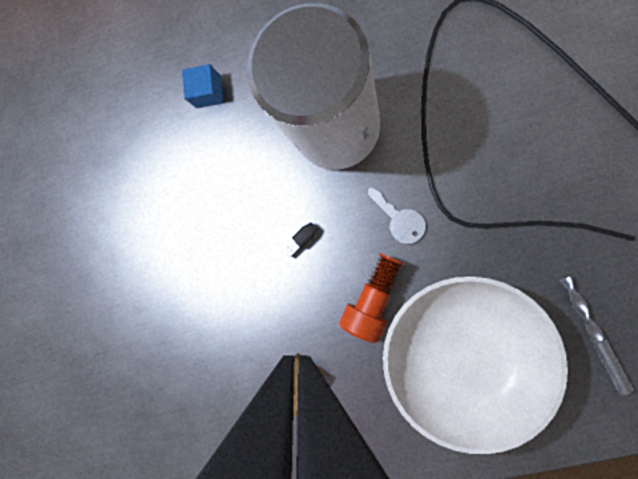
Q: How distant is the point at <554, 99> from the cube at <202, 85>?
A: 25.6cm
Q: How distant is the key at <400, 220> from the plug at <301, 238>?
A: 7.4cm
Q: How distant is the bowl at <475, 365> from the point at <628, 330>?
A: 10.0cm
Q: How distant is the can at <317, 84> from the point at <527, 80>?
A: 18.2cm
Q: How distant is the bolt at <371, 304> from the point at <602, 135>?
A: 19.5cm
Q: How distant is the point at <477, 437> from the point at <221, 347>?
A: 19.4cm
